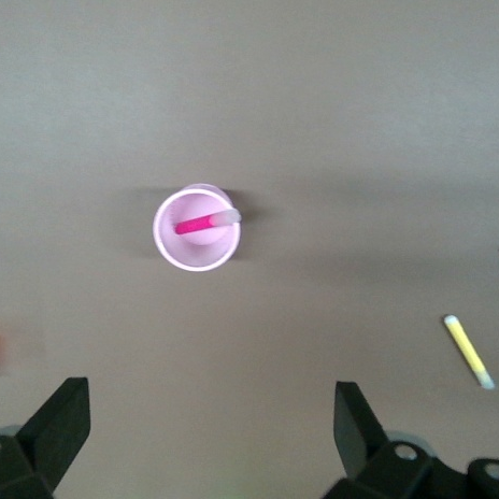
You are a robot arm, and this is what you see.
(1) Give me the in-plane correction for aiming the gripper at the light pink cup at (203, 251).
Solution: left by 1.3in, up by 1.0in
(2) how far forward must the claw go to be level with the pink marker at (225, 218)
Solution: 10.9in
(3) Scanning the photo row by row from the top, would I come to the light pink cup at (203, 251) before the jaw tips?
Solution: yes
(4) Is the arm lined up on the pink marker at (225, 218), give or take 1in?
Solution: no
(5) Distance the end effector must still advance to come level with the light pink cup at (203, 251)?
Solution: 14.1in
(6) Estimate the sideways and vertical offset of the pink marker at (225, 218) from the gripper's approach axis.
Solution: left by 0.2in, up by 2.6in
